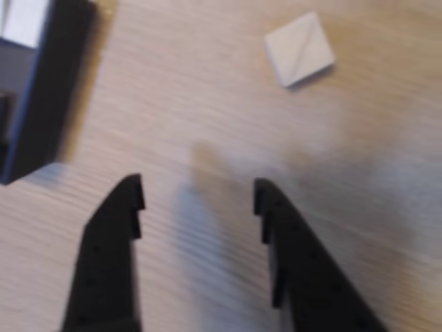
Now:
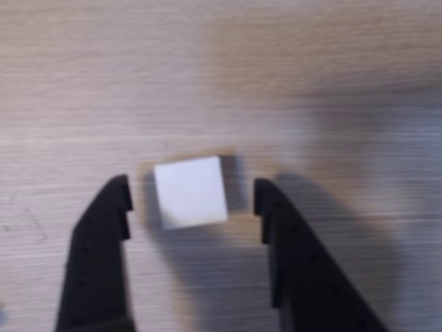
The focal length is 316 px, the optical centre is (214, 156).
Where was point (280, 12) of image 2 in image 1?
out of view
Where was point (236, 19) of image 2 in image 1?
out of view
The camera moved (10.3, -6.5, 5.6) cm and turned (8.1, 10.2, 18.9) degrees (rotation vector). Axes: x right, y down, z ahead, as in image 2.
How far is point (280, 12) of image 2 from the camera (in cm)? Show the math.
Match in image 1: out of view, so can't triangulate
Estimated depth ≈ 13.5 cm
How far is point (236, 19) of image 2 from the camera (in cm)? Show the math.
Match in image 1: out of view, so can't triangulate
Estimated depth ≈ 13.5 cm
